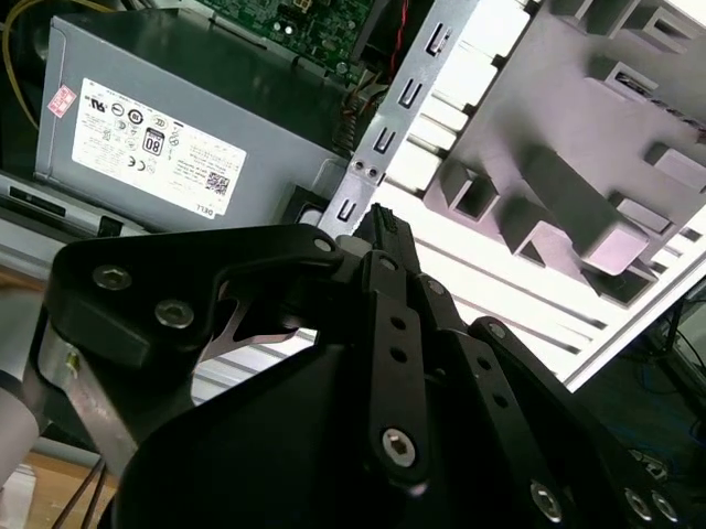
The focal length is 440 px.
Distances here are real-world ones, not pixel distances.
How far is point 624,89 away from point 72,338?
1.176ft

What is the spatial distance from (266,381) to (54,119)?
199 mm

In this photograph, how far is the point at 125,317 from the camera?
2.75 inches

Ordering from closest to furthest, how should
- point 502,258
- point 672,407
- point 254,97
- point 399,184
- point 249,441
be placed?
point 249,441
point 254,97
point 399,184
point 502,258
point 672,407

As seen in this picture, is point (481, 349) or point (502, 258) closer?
point (481, 349)

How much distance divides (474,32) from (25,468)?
103.2 cm

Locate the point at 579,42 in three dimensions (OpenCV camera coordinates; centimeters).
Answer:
(16.3, -15.7, 30.9)

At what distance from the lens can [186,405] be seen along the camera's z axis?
74 mm

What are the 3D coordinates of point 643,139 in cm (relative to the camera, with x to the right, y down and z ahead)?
(23.2, -9.7, 34.3)

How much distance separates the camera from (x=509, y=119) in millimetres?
340

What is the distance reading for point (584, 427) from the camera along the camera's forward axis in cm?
9.2

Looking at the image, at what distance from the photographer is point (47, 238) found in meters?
0.220

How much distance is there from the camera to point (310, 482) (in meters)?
0.061

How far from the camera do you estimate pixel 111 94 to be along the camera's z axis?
0.196 metres

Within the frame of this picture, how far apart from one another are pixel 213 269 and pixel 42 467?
3.273 feet

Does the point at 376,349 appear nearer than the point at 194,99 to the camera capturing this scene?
Yes

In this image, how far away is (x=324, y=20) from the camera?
30.1cm

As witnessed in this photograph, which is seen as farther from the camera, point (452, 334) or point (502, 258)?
point (502, 258)

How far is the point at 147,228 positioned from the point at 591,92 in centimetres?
32.4

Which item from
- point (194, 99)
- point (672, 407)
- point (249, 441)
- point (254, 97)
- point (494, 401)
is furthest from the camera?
point (672, 407)

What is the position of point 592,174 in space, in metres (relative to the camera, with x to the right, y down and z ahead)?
(0.200, -0.072, 0.360)

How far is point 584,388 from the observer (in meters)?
1.613

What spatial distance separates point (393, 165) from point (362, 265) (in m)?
0.263
